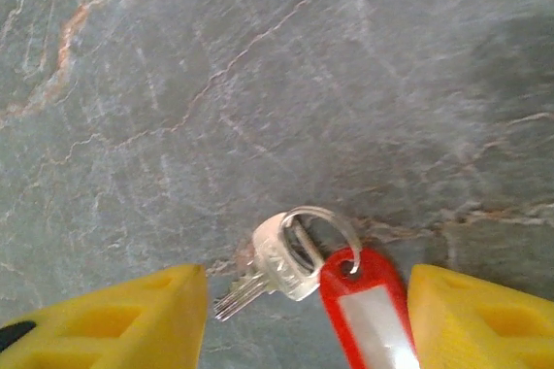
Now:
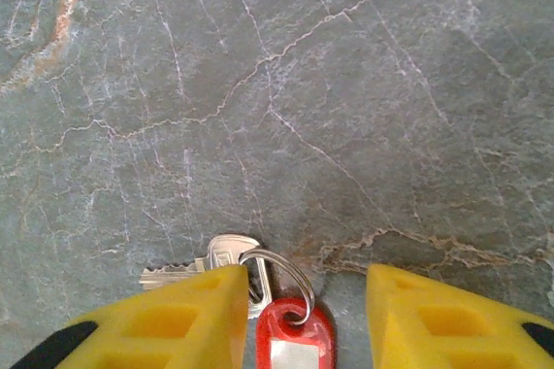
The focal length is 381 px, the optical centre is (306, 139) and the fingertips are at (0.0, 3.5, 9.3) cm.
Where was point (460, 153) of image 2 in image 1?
[368, 145]
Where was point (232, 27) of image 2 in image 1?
[188, 50]
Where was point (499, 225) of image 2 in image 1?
[403, 205]
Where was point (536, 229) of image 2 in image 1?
[432, 206]
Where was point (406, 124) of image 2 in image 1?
[324, 122]
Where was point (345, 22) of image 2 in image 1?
[271, 40]
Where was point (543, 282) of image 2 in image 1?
[442, 251]
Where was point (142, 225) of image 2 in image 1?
[135, 222]
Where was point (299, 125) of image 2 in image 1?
[245, 129]
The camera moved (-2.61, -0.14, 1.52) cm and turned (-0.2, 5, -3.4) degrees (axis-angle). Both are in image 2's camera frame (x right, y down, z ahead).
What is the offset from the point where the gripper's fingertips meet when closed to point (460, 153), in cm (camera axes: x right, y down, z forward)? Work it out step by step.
In image 1: (368, 145)
Lens distortion: small
Without the rotation = (368, 145) rotated by (0.2, -5, 3.4) degrees = (334, 146)
Disparity in x = 334 - 460 = -126 px
Pixels from centre = 334 - 306 = 28 px
Depth = (focal length · move right - pixels from centre · move ahead) / disparity = (381 · (-2.61) - 28 · 1.52) / (-126) = (-994.41 - 42.56) / (-126) = -1036.97 / (-126) = 8.2 cm
Right of the camera = (x - centre x) · depth / focal length = (460 - 306) · 8.2 / 381 = 3.3 cm
Down from the camera = (y - centre y) · depth / focal length = (153 - 139) · 8.2 / 381 = 0.3 cm
From the fingertips = (right, down, depth) - fingertips = (3.3, 0.3, 8.2) - (0.0, 3.5, 9.3) = (3.3, -3.2, -1.1) cm
Is that point where the fingertips would close? no
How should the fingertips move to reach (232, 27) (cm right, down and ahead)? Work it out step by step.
In image 1: (188, 50)
Lens distortion: small
Without the rotation = (188, 50) rotated by (0.2, -5, 3.4) degrees = (156, 38)
Disparity in x = 156 - 232 = -76 px
Pixels from centre = 156 - 306 = -150 px
Depth = (focal length · move right - pixels from centre · move ahead) / disparity = (381 · (-2.61) - (-150) · 1.52) / (-76) = (-994.41 - (-228)) / (-76) = -766.41 / (-76) = 10.1 cm
Right of the camera = (x - centre x) · depth / focal length = (232 - 306) · 10.1 / 381 = -2.0 cm
Down from the camera = (y - centre y) · depth / focal length = (27 - 139) · 10.1 / 381 = -3.0 cm
From the fingertips = (right, down, depth) - fingertips = (-2.0, -3.0, 10.1) - (0.0, 3.5, 9.3) = (-2.0, -6.5, 0.8) cm
Is that point where the fingertips would close? no
